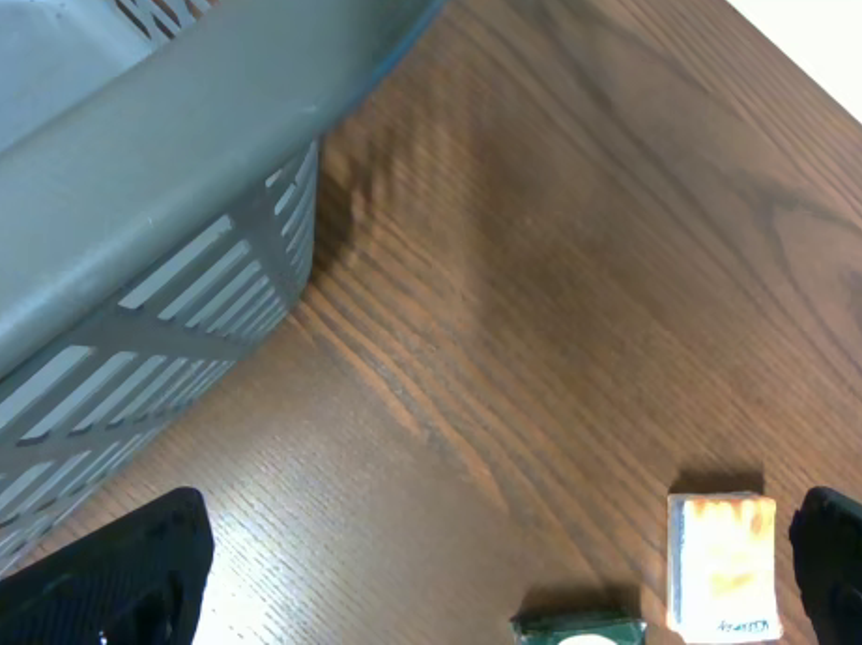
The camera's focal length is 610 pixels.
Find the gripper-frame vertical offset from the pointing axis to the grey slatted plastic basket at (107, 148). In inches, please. 2.2in up
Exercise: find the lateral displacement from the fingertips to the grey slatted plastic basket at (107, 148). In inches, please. 2.0in left
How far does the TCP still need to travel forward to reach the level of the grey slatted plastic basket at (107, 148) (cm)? 1.1cm
